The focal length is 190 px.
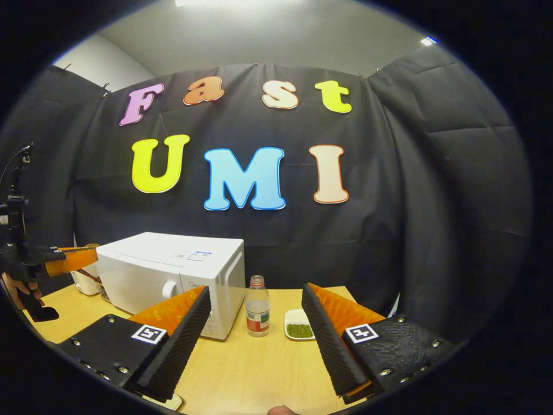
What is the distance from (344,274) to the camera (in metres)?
0.773

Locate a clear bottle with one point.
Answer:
(257, 306)

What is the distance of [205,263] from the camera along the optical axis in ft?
1.212

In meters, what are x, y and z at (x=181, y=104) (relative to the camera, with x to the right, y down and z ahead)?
(-0.511, -0.664, 0.790)

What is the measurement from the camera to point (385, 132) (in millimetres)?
743

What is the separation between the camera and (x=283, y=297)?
24.65 inches

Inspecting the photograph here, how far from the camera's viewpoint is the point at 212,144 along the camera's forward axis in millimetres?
799

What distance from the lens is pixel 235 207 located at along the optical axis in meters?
0.790

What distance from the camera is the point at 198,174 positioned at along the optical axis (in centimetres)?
78.8

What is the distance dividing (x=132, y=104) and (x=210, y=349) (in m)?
1.462

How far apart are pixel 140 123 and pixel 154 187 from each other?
0.478 meters

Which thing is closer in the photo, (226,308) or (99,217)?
(226,308)

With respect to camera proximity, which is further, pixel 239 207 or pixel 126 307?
pixel 239 207

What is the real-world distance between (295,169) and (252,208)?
275mm

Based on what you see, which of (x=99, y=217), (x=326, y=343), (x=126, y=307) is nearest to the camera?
(x=326, y=343)

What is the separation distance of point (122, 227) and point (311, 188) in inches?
39.10

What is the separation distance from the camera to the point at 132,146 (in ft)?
2.425

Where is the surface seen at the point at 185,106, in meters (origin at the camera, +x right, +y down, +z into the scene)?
(-0.483, -0.643, 0.793)
